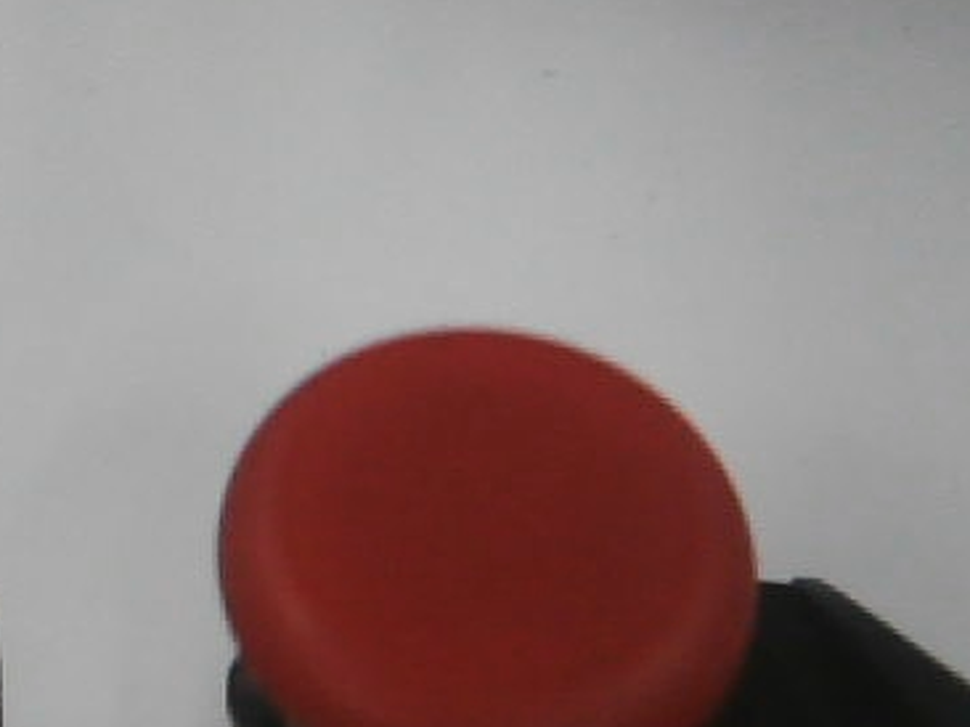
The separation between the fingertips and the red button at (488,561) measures 43 millimetres.
